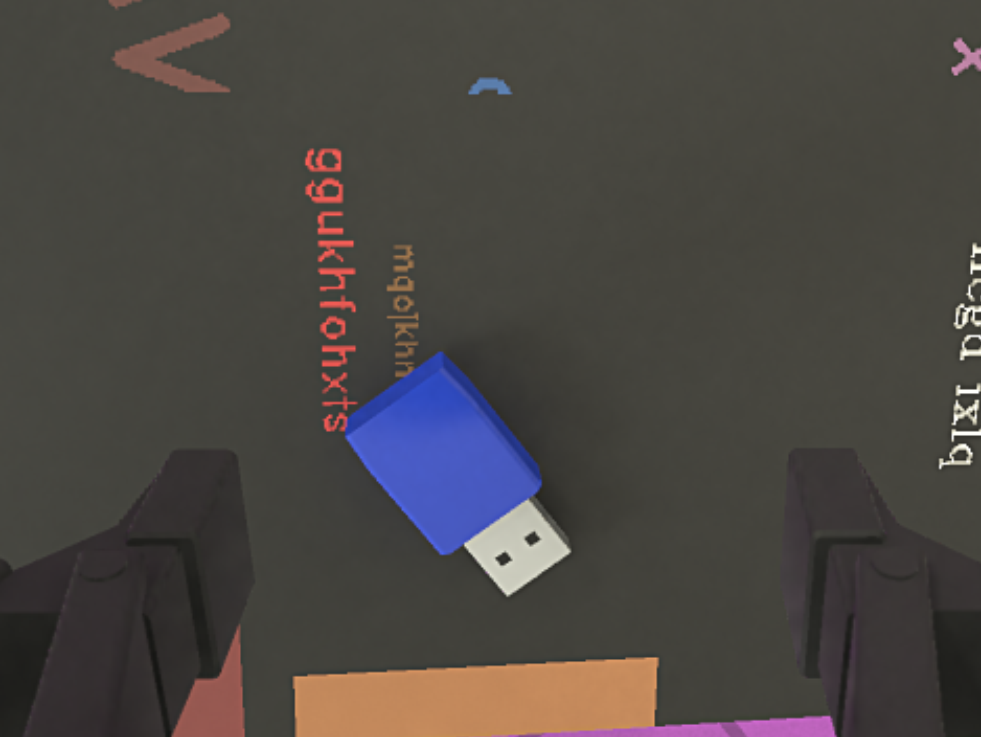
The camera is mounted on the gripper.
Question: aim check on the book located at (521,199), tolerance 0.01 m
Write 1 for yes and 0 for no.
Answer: 0

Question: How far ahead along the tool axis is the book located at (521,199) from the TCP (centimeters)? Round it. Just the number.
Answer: 4

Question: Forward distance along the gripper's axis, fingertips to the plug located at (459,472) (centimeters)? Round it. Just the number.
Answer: 3

